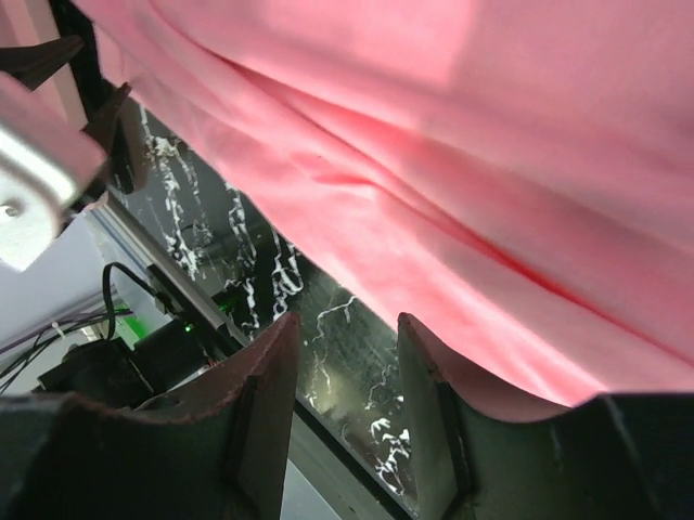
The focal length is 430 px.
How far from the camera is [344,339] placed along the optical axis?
0.871 feet

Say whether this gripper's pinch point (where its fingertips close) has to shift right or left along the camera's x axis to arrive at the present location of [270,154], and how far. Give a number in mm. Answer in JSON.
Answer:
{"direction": "left", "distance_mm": 38}

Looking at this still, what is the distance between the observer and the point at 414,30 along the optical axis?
0.131m

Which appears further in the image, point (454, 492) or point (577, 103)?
point (577, 103)

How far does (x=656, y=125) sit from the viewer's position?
9.6cm

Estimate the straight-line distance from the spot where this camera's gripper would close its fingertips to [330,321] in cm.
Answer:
11.9

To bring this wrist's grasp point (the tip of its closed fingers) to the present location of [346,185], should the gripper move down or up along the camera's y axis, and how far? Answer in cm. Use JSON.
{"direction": "up", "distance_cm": 5.2}

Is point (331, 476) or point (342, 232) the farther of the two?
point (331, 476)

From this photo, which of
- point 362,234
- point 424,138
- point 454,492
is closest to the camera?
point 454,492

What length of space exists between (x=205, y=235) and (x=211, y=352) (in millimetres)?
167

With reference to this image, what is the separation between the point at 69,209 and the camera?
0.452 feet

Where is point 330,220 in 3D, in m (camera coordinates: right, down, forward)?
(-0.010, -0.021, 0.202)

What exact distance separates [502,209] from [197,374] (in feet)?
1.370

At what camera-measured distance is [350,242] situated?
199 mm

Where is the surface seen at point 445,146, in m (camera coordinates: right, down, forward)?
(0.031, -0.038, 0.138)

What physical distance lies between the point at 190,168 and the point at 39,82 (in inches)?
3.82

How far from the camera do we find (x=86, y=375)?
0.384 meters

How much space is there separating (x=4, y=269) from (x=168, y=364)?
0.352m

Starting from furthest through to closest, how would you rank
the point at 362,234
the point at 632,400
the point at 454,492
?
1. the point at 362,234
2. the point at 454,492
3. the point at 632,400

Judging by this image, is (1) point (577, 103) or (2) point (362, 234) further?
(2) point (362, 234)

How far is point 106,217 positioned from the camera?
0.548 meters

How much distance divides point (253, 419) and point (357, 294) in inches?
5.16

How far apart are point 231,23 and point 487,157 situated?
130 mm

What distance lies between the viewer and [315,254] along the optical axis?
0.713 feet

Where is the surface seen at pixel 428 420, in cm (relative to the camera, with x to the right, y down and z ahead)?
(1.7, 3.4, 9.1)

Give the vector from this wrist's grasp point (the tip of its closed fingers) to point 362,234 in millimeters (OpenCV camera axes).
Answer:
(7, -33, 42)

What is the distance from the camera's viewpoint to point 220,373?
9.2 centimetres
